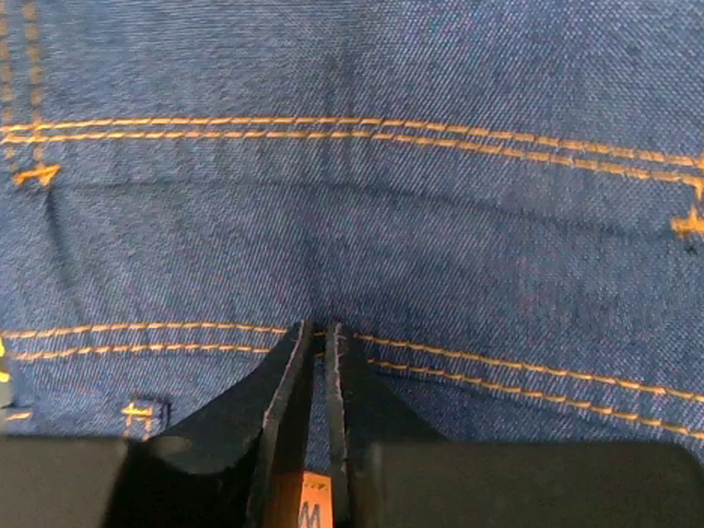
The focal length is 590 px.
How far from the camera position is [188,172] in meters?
0.129

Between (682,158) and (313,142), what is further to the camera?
(313,142)

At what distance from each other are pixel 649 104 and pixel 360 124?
0.168 ft

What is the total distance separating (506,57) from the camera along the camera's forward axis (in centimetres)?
10.4

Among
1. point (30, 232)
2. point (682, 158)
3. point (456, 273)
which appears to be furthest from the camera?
point (30, 232)

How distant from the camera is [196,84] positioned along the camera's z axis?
122 mm

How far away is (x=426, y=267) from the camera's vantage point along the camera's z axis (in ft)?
0.399

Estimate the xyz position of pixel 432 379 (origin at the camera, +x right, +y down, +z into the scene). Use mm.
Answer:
(18, 25, 128)

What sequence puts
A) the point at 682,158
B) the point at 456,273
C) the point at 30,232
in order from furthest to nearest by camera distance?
the point at 30,232 → the point at 456,273 → the point at 682,158

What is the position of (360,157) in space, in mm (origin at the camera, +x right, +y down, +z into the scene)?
(2, -21, 119)

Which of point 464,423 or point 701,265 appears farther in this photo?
point 464,423

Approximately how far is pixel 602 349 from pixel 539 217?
28 mm

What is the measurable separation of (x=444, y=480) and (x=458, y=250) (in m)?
0.082

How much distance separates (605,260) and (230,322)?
0.084m

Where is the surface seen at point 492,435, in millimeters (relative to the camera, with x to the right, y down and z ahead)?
(30, 37, 126)

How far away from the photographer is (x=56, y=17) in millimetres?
124

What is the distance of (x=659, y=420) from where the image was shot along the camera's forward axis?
0.111m

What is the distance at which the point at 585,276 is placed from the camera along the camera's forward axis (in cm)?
10.8

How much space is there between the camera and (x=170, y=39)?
12.0 cm

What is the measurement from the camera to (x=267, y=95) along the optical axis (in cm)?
11.9

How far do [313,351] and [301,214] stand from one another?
1.21 inches

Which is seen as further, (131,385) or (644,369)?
(131,385)
